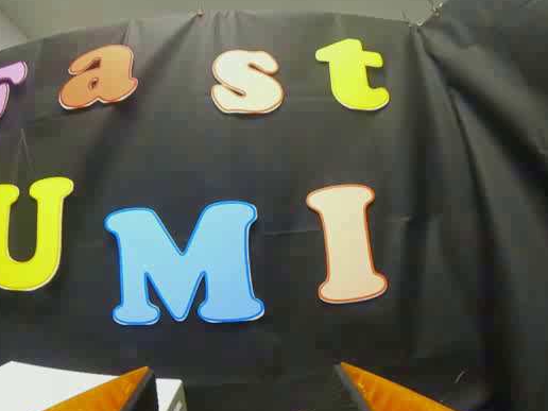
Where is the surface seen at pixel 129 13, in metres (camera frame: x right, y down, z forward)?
(-0.897, -1.462, 1.744)

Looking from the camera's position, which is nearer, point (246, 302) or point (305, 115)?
point (246, 302)

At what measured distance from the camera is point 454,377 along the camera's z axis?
0.708 metres

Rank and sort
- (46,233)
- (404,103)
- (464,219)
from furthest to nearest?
1. (404,103)
2. (464,219)
3. (46,233)

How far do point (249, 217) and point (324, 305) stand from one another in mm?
294

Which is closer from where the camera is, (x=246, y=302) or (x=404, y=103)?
(x=246, y=302)

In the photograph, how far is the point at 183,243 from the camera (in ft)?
2.468

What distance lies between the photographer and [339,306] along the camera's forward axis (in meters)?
0.758

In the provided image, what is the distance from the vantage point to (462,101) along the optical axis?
830 mm

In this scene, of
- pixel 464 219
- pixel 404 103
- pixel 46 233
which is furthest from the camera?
pixel 404 103

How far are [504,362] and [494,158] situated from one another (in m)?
0.581

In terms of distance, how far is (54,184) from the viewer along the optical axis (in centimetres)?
72.2

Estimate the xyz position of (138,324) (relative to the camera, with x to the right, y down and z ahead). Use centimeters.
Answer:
(-31.4, 31.4, 70.4)

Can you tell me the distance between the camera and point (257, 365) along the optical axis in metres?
0.712

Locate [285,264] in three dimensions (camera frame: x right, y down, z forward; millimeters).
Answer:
(27, 154, 769)

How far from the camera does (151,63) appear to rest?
2.716ft

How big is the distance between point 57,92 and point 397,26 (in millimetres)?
1107

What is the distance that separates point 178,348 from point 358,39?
111.3cm

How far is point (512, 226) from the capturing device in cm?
67.0

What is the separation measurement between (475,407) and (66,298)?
1142 millimetres

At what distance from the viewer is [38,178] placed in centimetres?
71.8

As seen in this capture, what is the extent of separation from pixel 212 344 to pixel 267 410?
0.240 m

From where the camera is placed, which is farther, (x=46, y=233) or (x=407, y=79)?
(x=407, y=79)
